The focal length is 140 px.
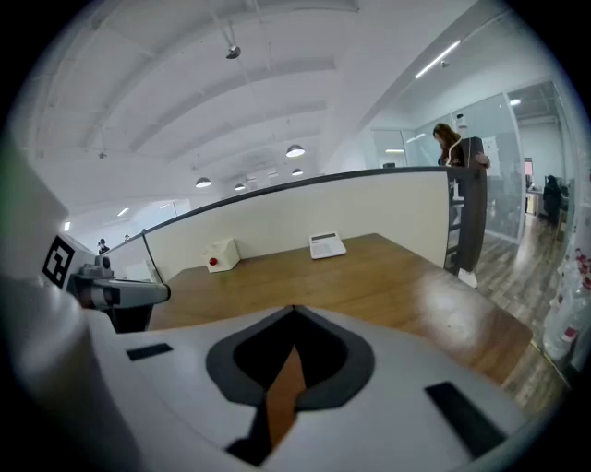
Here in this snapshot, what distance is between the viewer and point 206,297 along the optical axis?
0.355 m

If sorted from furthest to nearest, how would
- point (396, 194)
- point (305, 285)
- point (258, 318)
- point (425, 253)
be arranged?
1. point (425, 253)
2. point (396, 194)
3. point (305, 285)
4. point (258, 318)

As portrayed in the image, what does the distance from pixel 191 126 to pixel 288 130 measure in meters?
2.732

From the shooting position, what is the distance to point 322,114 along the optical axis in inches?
123.72

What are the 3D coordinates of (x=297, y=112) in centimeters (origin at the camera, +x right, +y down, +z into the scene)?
(2.7, -328.8, 301.5)

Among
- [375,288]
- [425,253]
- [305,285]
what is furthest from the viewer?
[425,253]

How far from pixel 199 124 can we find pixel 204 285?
14.211 feet

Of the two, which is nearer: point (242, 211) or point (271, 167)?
point (242, 211)

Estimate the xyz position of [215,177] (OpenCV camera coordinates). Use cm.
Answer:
(-318.5, -229.2, 479.5)

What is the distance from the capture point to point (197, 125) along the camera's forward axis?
258.6 cm

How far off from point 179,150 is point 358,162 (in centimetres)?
524.7

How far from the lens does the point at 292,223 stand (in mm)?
572

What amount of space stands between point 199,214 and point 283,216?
15.81 inches

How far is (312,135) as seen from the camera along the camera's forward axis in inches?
159.82

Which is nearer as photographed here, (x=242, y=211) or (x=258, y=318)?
(x=258, y=318)

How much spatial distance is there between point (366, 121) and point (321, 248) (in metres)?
3.007

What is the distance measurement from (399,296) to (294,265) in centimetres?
31.2

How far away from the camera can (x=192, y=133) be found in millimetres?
2744

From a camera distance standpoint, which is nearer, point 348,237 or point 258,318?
point 258,318

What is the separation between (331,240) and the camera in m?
0.528

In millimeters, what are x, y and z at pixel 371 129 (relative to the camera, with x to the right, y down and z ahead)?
(1901, -2704, 2783)

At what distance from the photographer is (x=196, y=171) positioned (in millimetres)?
4222

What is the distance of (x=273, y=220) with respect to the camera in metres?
0.570
